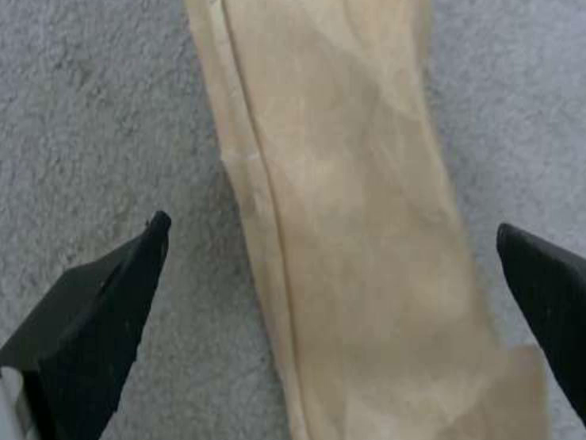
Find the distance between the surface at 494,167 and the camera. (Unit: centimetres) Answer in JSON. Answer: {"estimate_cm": 17.3}
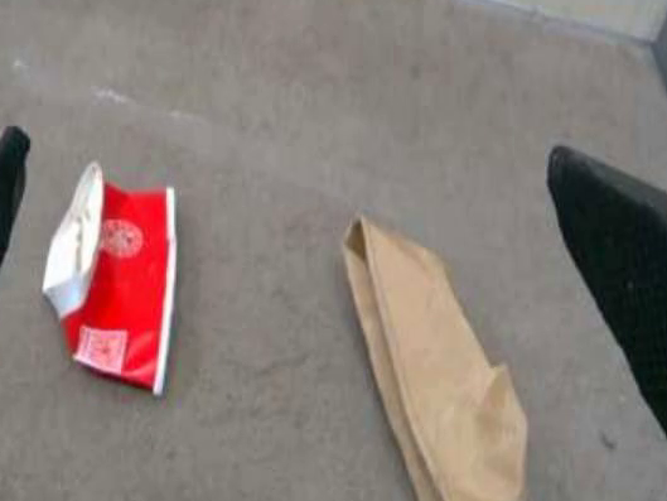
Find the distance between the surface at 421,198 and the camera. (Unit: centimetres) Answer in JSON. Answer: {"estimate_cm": 66.3}
